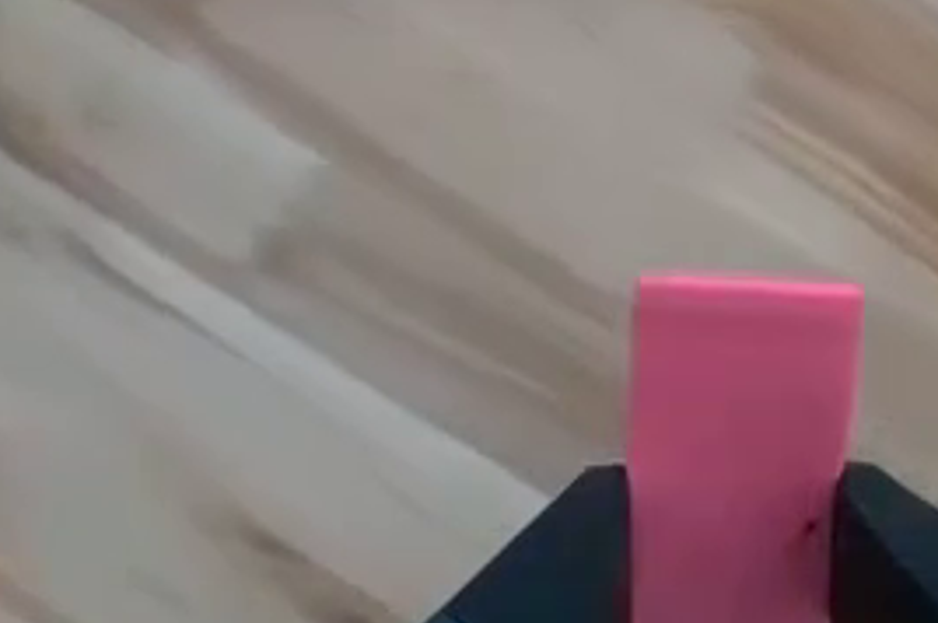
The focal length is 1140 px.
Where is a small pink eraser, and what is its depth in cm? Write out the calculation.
Position in the image: (747, 341)
Opposite edges: (632, 509), (827, 522)
Apparent size = √((827 − 632)² + (522 − 509)²) = 195 px
Actual size ≈ 1.7 cm
Distance from the camera = focal length × actual size / apparent size = 1140 × 1.7 / 195 = 9.9 cm
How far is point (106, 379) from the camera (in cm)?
28.7
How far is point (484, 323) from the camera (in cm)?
29.2
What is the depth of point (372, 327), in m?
0.29
